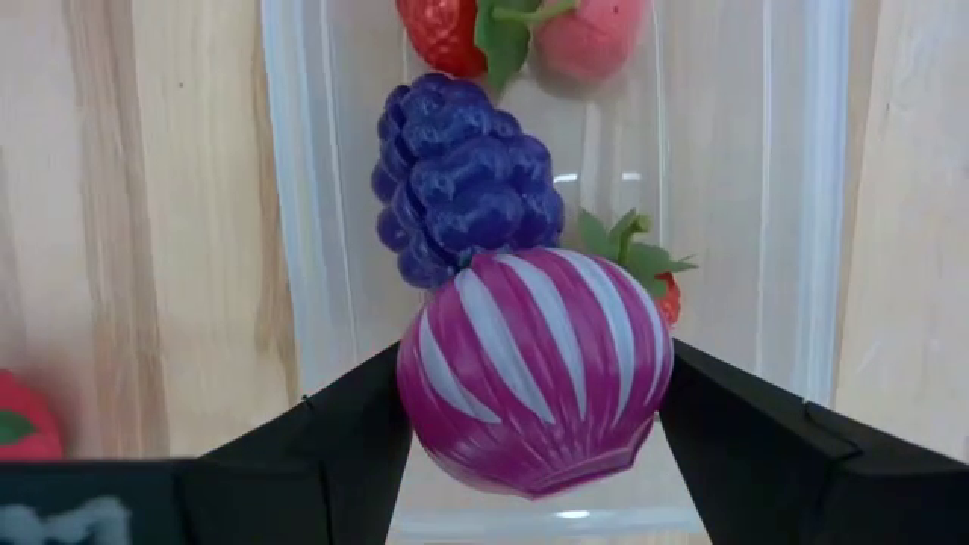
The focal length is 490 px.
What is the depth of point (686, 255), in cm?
16.1
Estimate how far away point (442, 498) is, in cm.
17.3
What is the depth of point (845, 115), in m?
0.155
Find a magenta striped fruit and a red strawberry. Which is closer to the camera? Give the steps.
Magenta striped fruit: at (536, 355), depth ≈ 7.2 cm
Red strawberry: at (442, 47), depth ≈ 12.9 cm
Compare the depths: 7.2 < 12.9
Closer: magenta striped fruit
